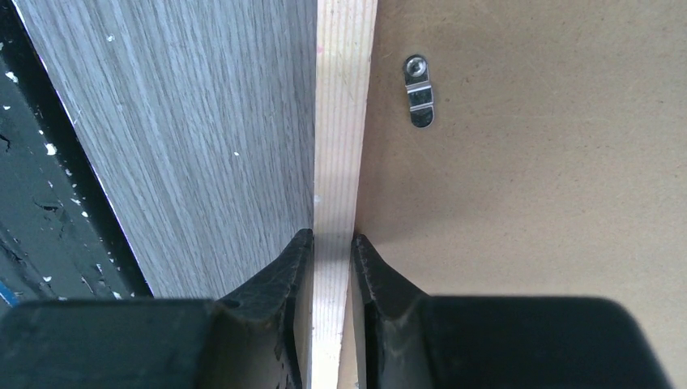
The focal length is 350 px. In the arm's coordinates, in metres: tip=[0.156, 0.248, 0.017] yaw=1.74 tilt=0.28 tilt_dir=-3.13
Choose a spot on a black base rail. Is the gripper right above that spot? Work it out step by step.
Black base rail: at (32, 203)
Spot straight below the gripper: (331, 229)
Error right in the image ≈ -0.126 m
Error up in the image ≈ 0.016 m
Image right, in the arm's axes = (cos(yaw), sin(yaw)) = (cos(1.74), sin(1.74)) = (-0.168, 0.986)
Image up, in the arm's axes = (-sin(yaw), cos(yaw)) = (-0.986, -0.168)
Move = error right · image right + error up · image up = -0.126 · (-0.168, 0.986) + 0.016 · (-0.986, -0.168) = (0.005, -0.127) m
New position = tip + move = (0.156, 0.248) + (0.005, -0.127) = (0.161, 0.121) m
Length of the move = √(0.005² + (-0.127)²) = 0.127 m
Lined up (within 0.02 m)? 0.127 ≥ 0.02, so no
